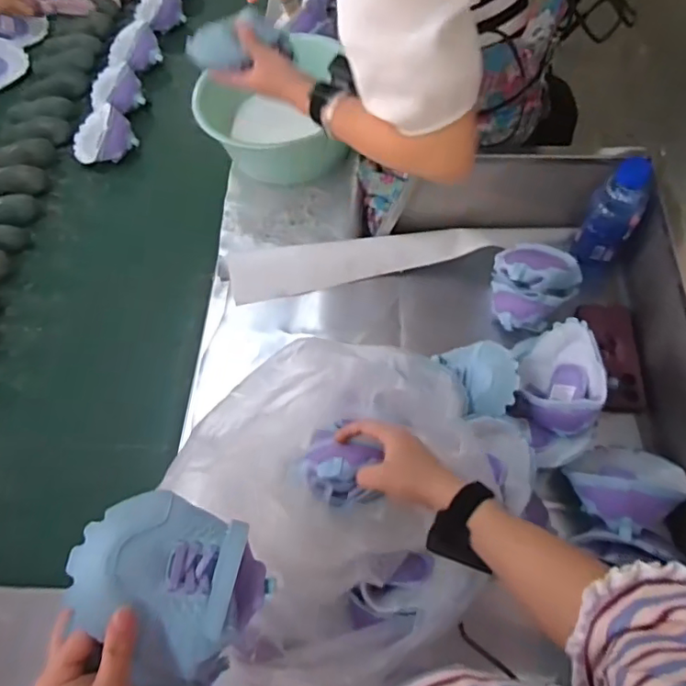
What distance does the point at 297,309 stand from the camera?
3.009ft

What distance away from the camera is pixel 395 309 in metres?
0.885

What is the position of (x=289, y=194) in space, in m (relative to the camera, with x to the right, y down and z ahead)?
(-0.097, -0.274, 1.032)

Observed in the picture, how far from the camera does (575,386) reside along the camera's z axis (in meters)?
0.700

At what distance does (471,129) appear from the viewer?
63.9 centimetres

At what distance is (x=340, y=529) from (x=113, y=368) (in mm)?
609

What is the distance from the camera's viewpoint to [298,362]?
0.713 metres

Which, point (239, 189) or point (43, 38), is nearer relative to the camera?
point (239, 189)

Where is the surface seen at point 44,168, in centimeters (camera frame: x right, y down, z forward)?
(-62.3, -36.5, 119.3)

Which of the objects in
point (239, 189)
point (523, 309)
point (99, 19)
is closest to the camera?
point (523, 309)

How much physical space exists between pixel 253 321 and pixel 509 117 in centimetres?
48.9

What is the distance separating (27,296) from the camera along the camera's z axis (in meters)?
1.048

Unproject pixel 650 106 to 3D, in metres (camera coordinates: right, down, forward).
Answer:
(1.187, -0.914, 2.114)

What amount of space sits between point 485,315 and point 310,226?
34.7cm

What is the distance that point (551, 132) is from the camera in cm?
88.0

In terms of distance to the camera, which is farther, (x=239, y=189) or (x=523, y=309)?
(x=239, y=189)

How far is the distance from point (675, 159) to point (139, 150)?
1.711 metres

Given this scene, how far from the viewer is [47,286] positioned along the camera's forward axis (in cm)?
106.5

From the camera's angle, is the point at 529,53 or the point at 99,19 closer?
the point at 529,53

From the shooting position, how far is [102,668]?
1.291ft

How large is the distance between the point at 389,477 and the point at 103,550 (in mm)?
258

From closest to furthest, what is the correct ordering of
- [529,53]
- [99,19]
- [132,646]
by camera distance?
1. [132,646]
2. [529,53]
3. [99,19]

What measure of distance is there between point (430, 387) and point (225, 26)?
1.780 ft
